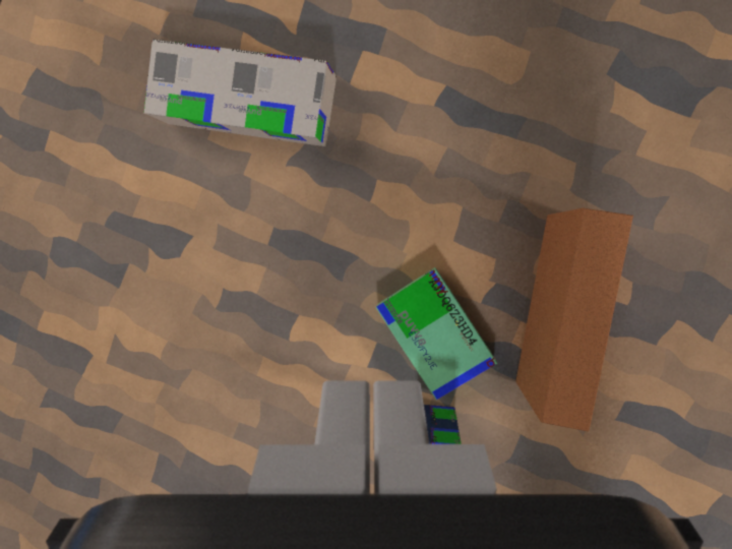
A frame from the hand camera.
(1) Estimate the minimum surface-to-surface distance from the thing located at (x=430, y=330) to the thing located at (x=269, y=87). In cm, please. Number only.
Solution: 16.8
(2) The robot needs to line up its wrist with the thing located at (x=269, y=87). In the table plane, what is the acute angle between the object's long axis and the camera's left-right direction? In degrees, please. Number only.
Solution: 9
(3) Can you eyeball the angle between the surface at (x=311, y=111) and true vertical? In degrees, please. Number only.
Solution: 90
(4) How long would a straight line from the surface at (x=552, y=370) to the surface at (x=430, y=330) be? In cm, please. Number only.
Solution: 13.0
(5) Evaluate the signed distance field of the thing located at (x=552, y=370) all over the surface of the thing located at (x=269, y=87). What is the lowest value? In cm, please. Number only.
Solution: 23.7
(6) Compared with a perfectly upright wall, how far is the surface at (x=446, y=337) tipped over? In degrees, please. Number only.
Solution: 90
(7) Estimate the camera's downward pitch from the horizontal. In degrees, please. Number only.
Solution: 82
